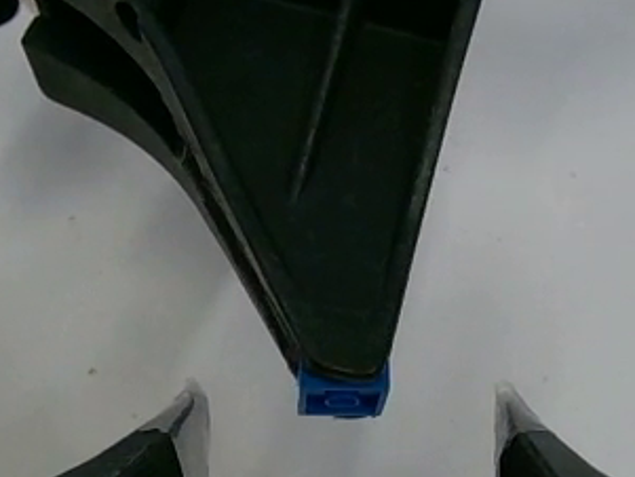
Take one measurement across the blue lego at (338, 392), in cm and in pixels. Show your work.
True size: about 1.6 cm
Edge pixels: (299, 395), (389, 389)
Size in the image = sqrt((389 - 299)^2 + (395 - 389)^2) = 90 px
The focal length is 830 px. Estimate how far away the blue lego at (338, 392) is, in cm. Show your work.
Distance = focal length * true size / size in the image = 830 * 1.6 / 90 = 14.8 cm
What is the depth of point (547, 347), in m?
0.370
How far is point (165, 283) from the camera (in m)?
0.328
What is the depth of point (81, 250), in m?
0.324
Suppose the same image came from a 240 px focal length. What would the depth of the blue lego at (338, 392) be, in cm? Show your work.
Distance = focal length * true size / size in the image = 240 * 1.6 / 90 = 4.3 cm
